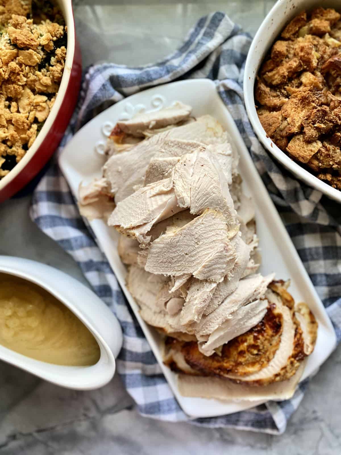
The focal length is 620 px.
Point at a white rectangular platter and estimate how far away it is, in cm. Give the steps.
Location: (268, 220)
Edges: (122, 102), (304, 377)
Size in the image = sqrt((304 - 122)^2 + (377 - 102)^2) = 330 px
Real size ≈ 38.5 cm
Distance = focal length * real size / size in the image = 620 * 38.5 / 330 = 72.3 cm
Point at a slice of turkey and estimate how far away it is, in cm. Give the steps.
Location: (233, 388)
Edges: (178, 384), (295, 390)
Size in the image = sqrt((295 - 178)^2 + (390 - 384)^2) = 117 px
Real size ≈ 13.6 cm
Distance = focal length * real size / size in the image = 620 * 13.6 / 117 = 72.1 cm
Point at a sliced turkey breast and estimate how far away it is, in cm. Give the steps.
Location: (146, 149)
Edges: (107, 181), (215, 120)
Size in the image = sqrt((215 - 107)^2 + (181 - 120)^2) = 124 px
Real size ≈ 14.0 cm
Distance = focal length * real size / size in the image = 620 * 14.0 / 124 = 70.0 cm
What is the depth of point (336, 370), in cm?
76.1
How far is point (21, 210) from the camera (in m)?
0.77
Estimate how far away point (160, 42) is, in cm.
77.3
